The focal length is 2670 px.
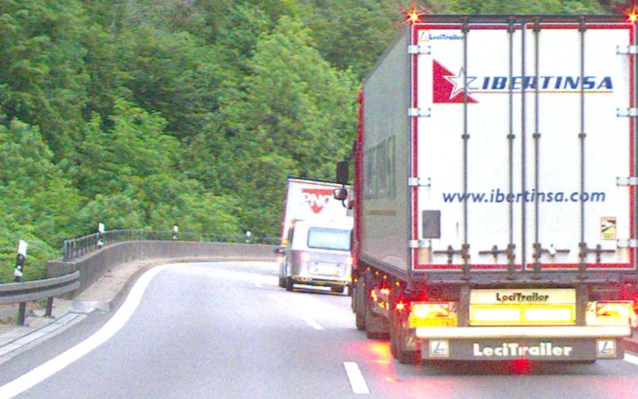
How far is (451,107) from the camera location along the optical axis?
2810cm

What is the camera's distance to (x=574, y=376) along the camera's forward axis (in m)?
29.3

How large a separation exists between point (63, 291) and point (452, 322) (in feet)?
53.7

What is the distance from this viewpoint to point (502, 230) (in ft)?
92.6

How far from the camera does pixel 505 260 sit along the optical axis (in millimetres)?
28223

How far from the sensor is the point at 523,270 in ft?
92.4

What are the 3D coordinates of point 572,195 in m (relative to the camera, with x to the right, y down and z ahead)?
(2.68, -0.04, 28.21)

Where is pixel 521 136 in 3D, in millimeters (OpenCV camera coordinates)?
(2141, -661, 28199)

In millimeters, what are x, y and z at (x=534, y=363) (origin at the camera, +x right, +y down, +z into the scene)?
(2296, 1732, 28359)

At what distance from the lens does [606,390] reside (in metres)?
27.0

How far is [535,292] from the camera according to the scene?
28.4 metres

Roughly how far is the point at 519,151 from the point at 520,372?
3116 millimetres

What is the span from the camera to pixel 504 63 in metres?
28.2

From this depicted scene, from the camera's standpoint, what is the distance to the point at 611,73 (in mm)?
28233
